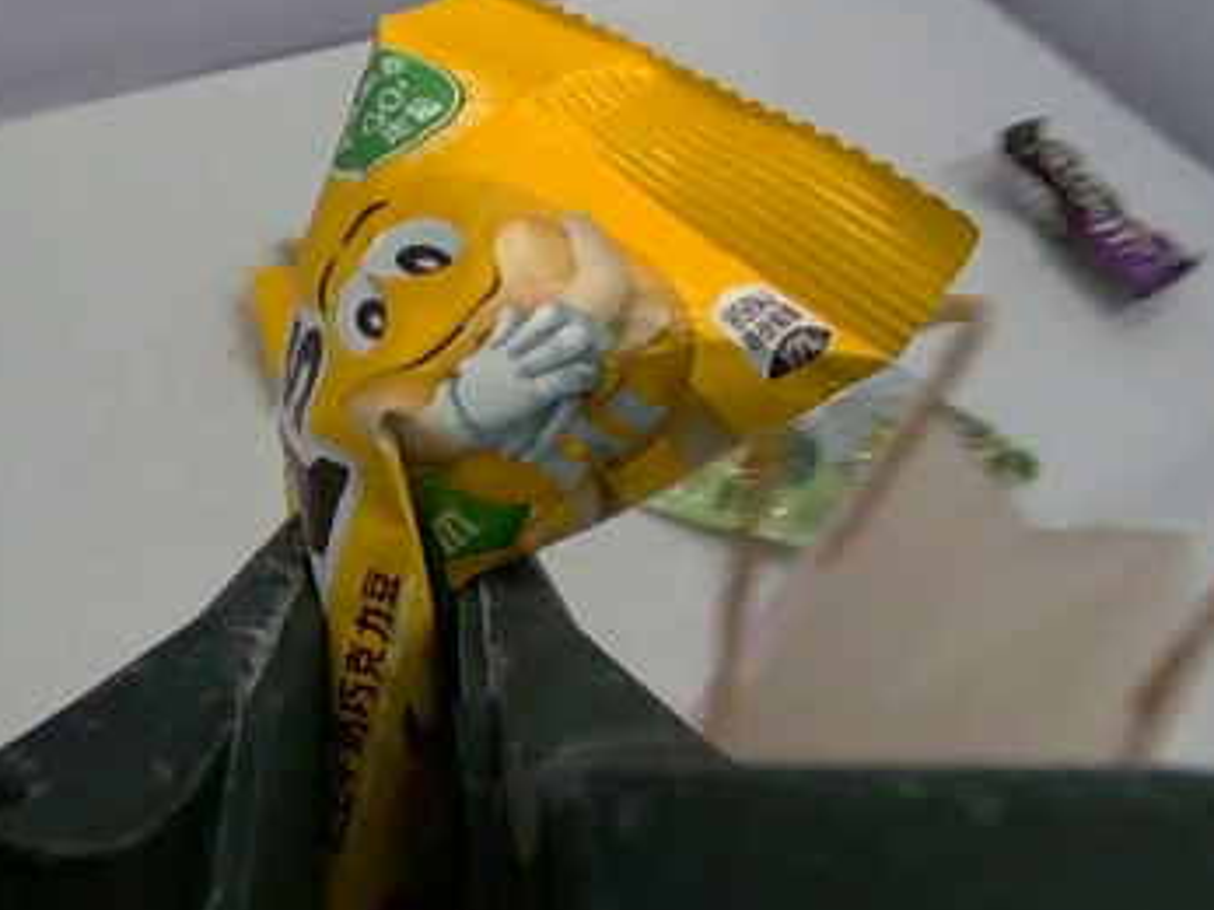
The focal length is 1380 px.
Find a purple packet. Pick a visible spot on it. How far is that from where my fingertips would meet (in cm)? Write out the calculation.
Where the fingertips would meet: pixel (403, 546), depth: about 14.9 cm
Purple packet: pixel (1075, 204), depth: about 70.5 cm
Forward = object depth - fingertip depth = 70.5 - 14.9 = 55.6 cm
Right of the fingertips: about 32.7 cm
Down from the fingertips: about -11.3 cm
Straight-line distance = sqrt(forward^2 + right^2 + down^2) = sqrt(55.6^2 + 32.7^2 + (-11.3)^2) = 65.5 cm
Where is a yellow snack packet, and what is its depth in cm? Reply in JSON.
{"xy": [586, 271], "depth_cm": 12.2}
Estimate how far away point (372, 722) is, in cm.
11.6
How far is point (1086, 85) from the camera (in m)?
0.847
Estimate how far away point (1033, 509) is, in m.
0.596
